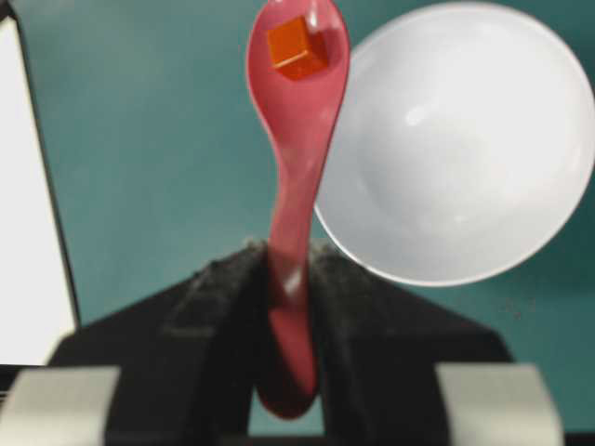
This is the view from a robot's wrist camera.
Please determine how far apart point x=462, y=305 and point x=573, y=130 are. [centimetres]
=> 11.8 cm
depth of point x=462, y=305
[centimetres]
=> 36.1 cm
Tell me the distance from the camera to point x=459, y=84. [centimetres]
=> 35.4 cm
Given point x=513, y=25 and point x=162, y=17, return the one closer to the camera.
=> point x=513, y=25
In this picture, how far from the camera is point x=571, y=390? [centimetres]
=> 32.8 cm
